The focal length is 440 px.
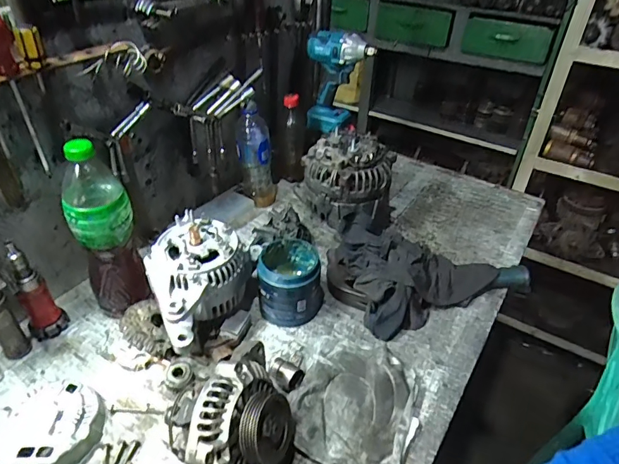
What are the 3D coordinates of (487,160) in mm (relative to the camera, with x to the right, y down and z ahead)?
(694, -281, 1714)

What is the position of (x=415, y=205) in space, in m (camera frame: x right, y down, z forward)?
(0.226, -0.057, 0.932)

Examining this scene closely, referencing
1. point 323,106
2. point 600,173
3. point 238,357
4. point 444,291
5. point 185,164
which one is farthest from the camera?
point 600,173

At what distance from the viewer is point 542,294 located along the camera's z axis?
63.73 inches

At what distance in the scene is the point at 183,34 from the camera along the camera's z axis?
714 millimetres

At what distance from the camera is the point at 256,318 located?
2.228ft

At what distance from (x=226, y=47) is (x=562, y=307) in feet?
4.86

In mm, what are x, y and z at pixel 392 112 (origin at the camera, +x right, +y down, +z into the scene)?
(330, -473, 1738)

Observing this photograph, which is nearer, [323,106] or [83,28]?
[83,28]

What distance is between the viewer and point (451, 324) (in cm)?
66.9

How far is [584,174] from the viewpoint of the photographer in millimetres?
1280

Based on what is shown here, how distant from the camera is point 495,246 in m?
0.82

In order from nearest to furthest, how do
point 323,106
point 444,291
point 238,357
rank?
point 238,357 → point 444,291 → point 323,106

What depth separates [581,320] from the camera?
158.0cm

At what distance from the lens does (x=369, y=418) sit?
1.751ft

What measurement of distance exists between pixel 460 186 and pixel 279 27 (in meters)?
0.51

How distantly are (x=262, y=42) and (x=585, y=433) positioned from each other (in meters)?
1.16

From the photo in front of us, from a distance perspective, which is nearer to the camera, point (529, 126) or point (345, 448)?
point (345, 448)

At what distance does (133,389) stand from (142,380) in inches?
0.60

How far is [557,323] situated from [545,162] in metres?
0.65

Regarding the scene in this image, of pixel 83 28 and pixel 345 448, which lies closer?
pixel 345 448

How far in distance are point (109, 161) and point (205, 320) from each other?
0.878 ft

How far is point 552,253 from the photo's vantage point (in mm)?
1443
